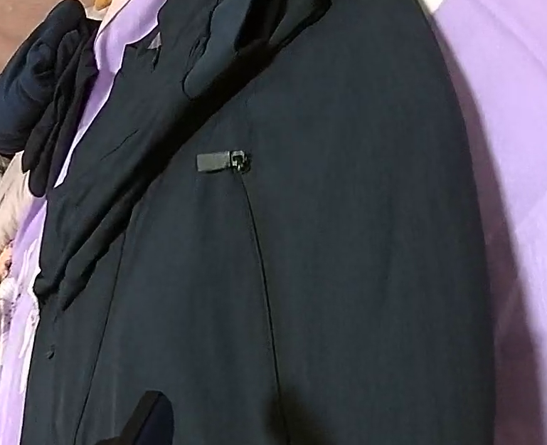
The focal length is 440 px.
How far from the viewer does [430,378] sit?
3.54 inches

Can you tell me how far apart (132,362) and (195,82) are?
16.2cm

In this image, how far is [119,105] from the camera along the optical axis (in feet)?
1.610

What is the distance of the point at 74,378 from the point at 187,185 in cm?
17.8

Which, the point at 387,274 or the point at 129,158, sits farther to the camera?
the point at 129,158

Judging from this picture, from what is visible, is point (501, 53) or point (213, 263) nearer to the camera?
point (501, 53)

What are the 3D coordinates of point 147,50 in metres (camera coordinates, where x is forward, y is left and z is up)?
(0.505, 0.157, 0.219)

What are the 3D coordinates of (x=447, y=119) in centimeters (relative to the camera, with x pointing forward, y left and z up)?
(11.8, -5.0, 3.1)

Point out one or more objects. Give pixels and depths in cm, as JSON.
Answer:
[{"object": "jacket", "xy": [291, 250], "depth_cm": 14.9}]

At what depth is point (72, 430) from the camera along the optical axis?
0.254 metres

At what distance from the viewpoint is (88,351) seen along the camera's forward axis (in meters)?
0.289

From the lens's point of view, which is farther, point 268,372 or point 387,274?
point 268,372

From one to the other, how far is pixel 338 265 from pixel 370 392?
41 millimetres

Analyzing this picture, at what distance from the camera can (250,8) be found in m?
0.236

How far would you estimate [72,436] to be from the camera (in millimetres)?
248

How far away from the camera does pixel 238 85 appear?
9.63 inches

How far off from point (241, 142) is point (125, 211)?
15.7 centimetres

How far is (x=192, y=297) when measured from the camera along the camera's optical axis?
0.185 m
